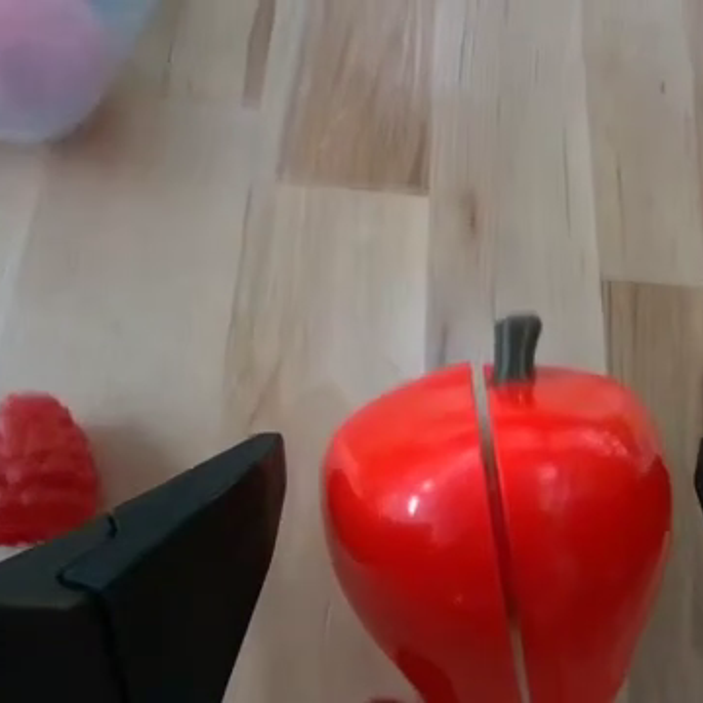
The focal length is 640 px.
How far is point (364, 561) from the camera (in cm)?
9.1
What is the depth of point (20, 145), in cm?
14.5
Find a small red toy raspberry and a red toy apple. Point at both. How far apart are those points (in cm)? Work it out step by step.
Small red toy raspberry: at (24, 481), depth: about 10.7 cm
Red toy apple: at (496, 498), depth: about 8.5 cm
Difference across the image: about 7.9 cm
Depth difference = 10.7 - 8.5 = 2.2 cm
Distance = sqrt(difference across the image^2 + depth difference^2) = sqrt(7.9^2 + 2.2^2) = 8.2 cm
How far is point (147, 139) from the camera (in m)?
0.15
